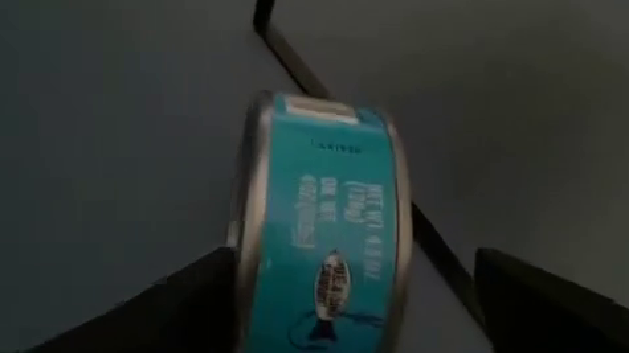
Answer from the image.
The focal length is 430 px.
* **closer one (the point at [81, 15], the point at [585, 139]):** The point at [81, 15].
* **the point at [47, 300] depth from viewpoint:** 138 millimetres.
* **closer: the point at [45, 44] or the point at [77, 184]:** The point at [77, 184].
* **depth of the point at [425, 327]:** 167 millimetres.
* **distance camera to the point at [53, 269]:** 143 millimetres.
